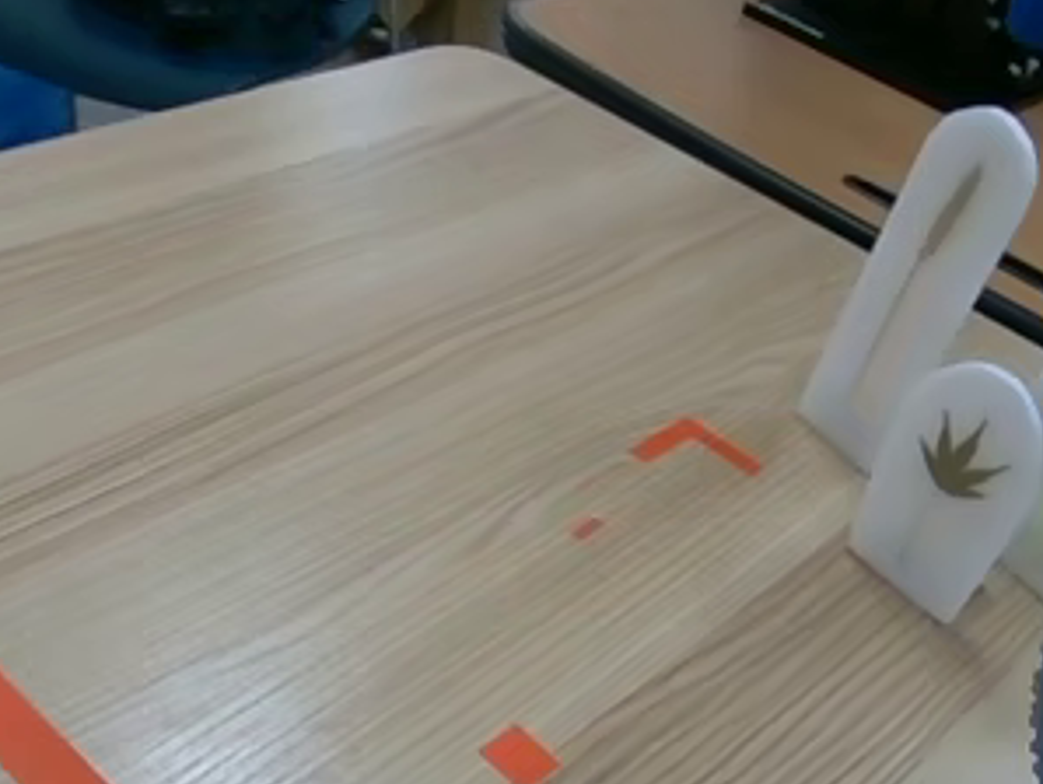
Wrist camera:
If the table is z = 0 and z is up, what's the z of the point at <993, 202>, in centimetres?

11.8 cm

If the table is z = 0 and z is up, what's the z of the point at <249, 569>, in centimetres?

0.0 cm

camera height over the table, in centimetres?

31.5 cm

